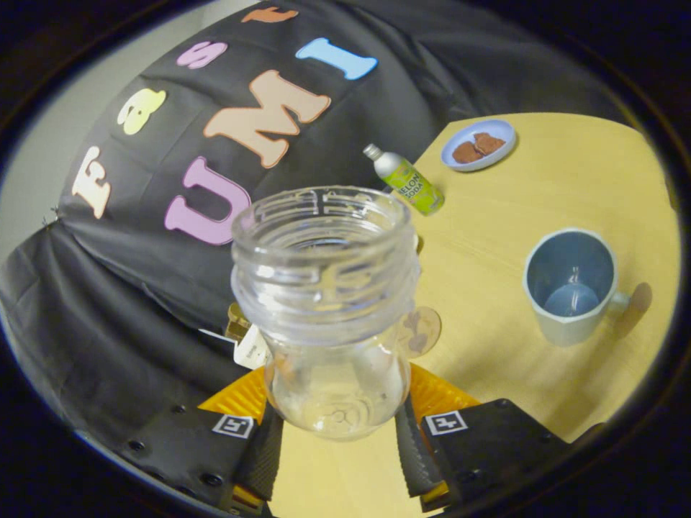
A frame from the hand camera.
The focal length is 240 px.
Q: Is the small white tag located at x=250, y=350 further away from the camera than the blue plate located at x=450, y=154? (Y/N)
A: N
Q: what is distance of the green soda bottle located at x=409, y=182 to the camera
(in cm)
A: around 39.4 cm
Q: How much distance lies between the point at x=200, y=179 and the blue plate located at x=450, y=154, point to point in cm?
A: around 72.8 cm
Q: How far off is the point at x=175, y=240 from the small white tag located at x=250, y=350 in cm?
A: around 58.5 cm
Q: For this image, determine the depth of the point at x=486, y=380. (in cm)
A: around 18.8 cm
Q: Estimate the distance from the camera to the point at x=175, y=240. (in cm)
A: around 66.1 cm
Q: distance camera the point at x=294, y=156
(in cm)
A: around 64.8 cm
